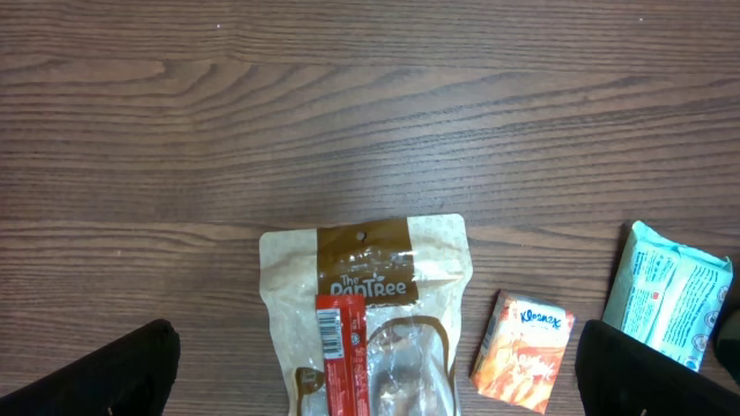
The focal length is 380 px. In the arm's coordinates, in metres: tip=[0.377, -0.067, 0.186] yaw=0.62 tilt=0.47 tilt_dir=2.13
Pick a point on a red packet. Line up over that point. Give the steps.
Red packet: at (340, 310)
Where the gripper would land: (361, 259)
Gap right in the picture: about -0.014 m
Gap up in the picture: about -0.033 m
Picture right, in the arm's axes = (cos(yaw), sin(yaw)) = (cos(0.62), sin(0.62)) = (0.814, 0.581)
Picture up, in the arm's axes = (-sin(yaw), cos(yaw)) = (-0.581, 0.814)
Move = gap right * picture right + gap up * picture up = -0.014 * (0.814, 0.581) + (-0.033) * (-0.581, 0.814) = (0.008, -0.035) m
New position = tip + move = (0.377, -0.067) + (0.008, -0.035) = (0.385, -0.102) m
Distance to move = sqrt(0.008^2 + (-0.035)^2) = 0.036 m
Lined up before the move (within 0.02 m)? 0.036 >= 0.02, so no
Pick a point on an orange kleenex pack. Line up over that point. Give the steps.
Orange kleenex pack: at (530, 325)
Where the gripper would land: (361, 259)
Gap right in the picture: about 0.119 m
Gap up in the picture: about -0.045 m
Picture right, in the arm's axes = (cos(yaw), sin(yaw)) = (cos(0.62), sin(0.62)) = (0.814, 0.581)
Picture up, in the arm's axes = (-sin(yaw), cos(yaw)) = (-0.581, 0.814)
Move = gap right * picture right + gap up * picture up = 0.119 * (0.814, 0.581) + (-0.045) * (-0.581, 0.814) = (0.123, 0.033) m
New position = tip + move = (0.377, -0.067) + (0.123, 0.033) = (0.500, -0.034) m
Distance to move = sqrt(0.123^2 + 0.033^2) = 0.127 m
Lined up before the move (within 0.02 m)? 0.127 >= 0.02, so no
